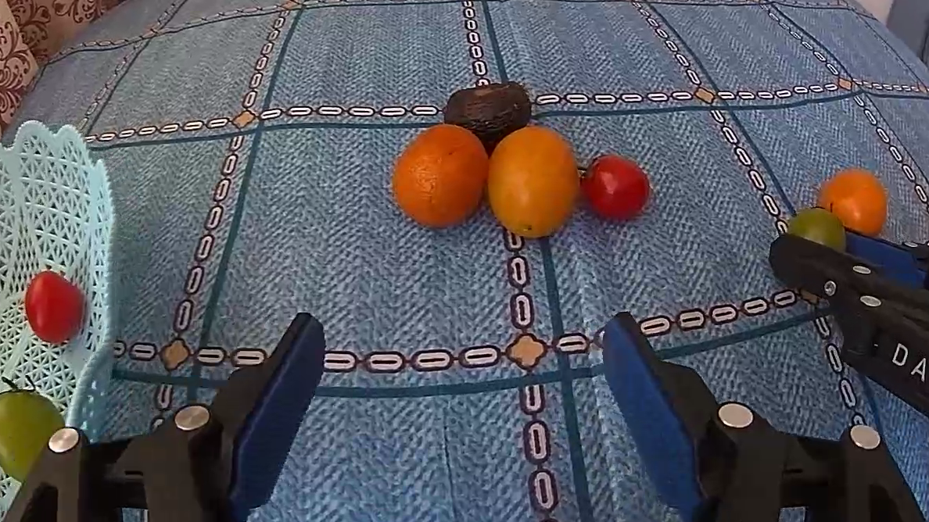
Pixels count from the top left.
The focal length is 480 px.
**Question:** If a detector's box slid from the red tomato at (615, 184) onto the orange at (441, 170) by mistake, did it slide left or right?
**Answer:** left

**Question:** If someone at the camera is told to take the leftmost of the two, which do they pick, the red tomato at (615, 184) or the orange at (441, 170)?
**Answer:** the orange

